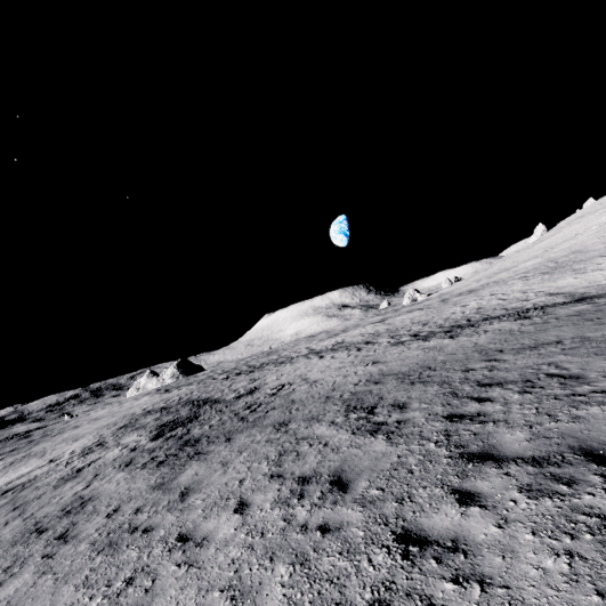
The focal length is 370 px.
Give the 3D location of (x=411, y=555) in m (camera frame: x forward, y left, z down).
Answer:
(3.95, -1.25, 2.91)

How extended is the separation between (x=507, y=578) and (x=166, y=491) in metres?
8.22

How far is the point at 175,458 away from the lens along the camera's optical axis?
12.2 meters

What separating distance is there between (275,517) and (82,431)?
3338cm

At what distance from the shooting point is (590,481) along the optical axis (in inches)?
164

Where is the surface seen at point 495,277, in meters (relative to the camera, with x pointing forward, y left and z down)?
(54.75, -29.87, -3.61)

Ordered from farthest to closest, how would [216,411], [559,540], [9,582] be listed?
[216,411]
[9,582]
[559,540]

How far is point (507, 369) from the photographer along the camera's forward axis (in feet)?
33.1

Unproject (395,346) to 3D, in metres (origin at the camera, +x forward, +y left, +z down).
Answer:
(23.44, -6.12, 2.96)

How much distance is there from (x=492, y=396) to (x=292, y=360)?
32.1 metres

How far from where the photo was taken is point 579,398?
21.6ft

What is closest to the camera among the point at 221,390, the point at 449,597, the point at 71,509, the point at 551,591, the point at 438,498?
the point at 551,591

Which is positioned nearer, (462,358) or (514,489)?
(514,489)

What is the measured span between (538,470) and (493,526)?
1.34 meters

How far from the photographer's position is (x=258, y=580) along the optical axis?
4.43m

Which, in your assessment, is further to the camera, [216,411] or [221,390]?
[221,390]

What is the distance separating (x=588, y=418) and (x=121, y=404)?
2502 inches

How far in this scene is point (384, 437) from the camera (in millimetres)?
7890

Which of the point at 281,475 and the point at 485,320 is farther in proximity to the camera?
the point at 485,320

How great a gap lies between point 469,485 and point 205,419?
50.6 feet

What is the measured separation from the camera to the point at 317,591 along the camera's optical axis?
3.89m

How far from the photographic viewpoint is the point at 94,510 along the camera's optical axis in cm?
941

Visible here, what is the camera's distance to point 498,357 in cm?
1177
